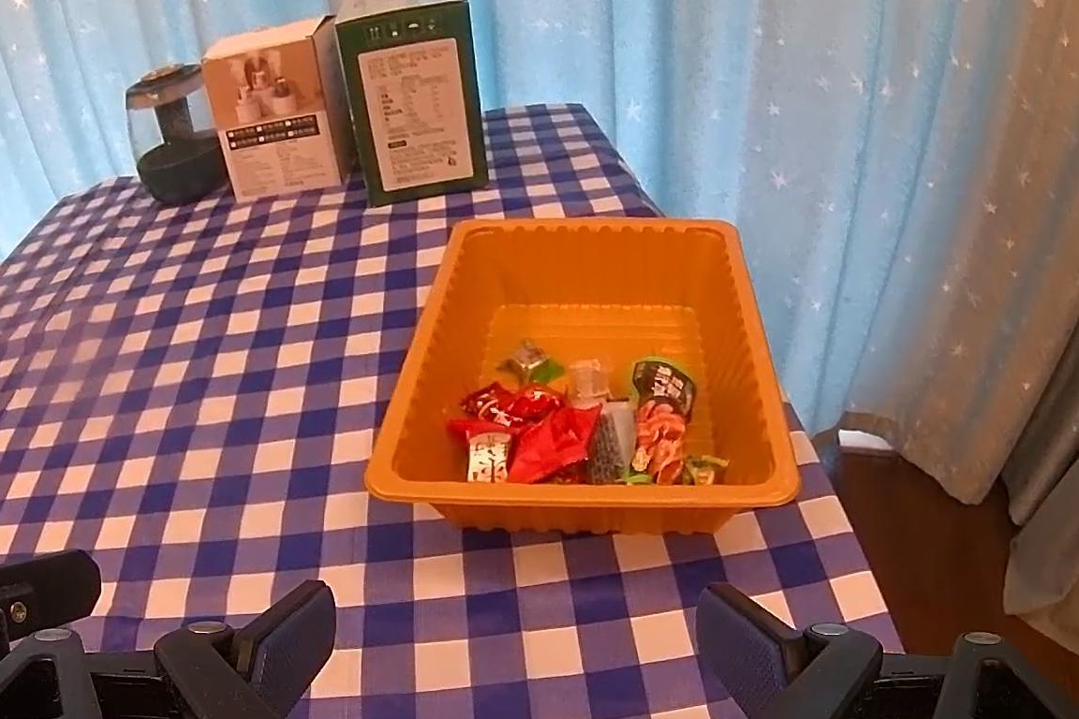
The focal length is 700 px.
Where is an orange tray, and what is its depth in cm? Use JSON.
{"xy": [613, 290], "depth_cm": 52.8}
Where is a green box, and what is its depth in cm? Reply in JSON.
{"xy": [401, 33], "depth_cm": 56.9}
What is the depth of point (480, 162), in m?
0.675
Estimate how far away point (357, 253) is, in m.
0.623
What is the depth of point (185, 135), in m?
0.751
